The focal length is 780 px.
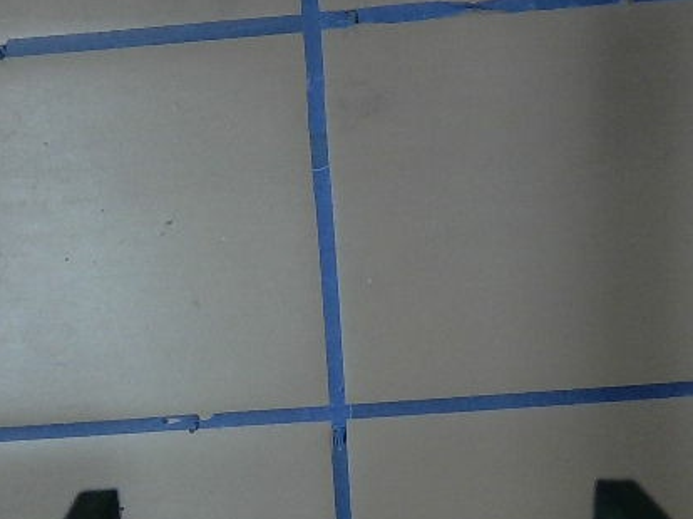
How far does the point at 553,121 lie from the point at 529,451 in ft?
0.69

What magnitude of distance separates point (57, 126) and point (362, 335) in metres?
0.22

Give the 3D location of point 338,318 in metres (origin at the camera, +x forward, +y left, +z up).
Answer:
(0.486, 0.005, -0.037)

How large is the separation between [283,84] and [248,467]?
0.25 metres

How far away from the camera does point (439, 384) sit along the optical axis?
0.50 metres

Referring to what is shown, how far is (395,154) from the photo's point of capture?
462mm

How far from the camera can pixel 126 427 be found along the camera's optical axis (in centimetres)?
49.9

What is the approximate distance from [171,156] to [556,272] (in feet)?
0.80

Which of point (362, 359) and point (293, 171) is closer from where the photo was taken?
point (293, 171)

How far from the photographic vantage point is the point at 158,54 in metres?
0.44

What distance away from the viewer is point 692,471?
521mm

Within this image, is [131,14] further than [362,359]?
No

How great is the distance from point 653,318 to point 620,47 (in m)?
0.17

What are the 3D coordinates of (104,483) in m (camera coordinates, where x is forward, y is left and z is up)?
(0.508, 0.158, -0.146)

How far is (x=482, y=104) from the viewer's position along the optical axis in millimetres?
456

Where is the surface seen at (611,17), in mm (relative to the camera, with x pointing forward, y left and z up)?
(447, -150, 137)

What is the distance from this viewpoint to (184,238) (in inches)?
18.47

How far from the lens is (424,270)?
0.48 meters

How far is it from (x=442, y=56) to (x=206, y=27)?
13.7 centimetres

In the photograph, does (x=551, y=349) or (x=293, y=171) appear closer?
(x=293, y=171)

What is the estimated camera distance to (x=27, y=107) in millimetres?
445
